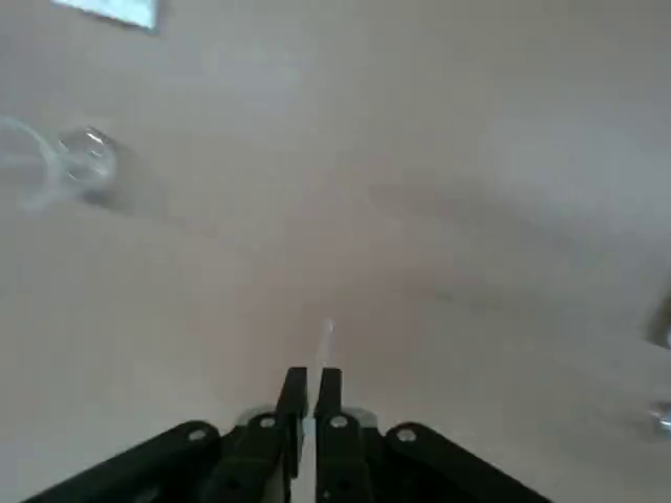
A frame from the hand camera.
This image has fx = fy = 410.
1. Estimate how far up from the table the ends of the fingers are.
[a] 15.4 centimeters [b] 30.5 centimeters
b
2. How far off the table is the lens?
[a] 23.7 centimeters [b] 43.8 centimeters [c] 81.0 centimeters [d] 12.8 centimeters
b
